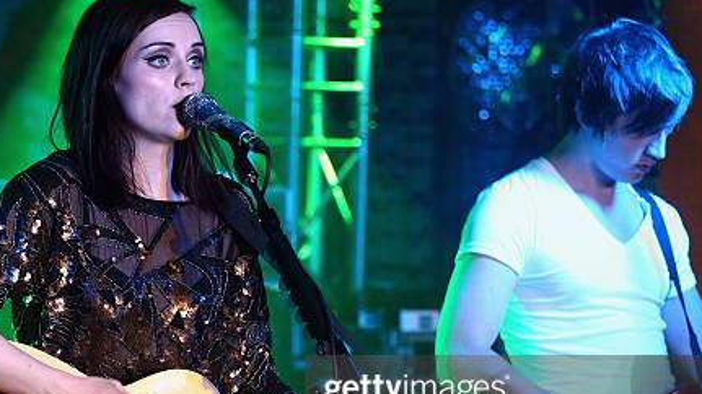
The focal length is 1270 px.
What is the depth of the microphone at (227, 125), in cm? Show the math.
Opposite edges: (177, 109), (268, 147)
Actual size parallel to the image plane ≈ 19.6 cm
Size in the image = sqrt((268 - 177)^2 + (147 - 109)^2) = 99 px
Distance from the camera = focal length * actual size / size in the image = 1270 * 19.6 / 99 = 251.4 cm
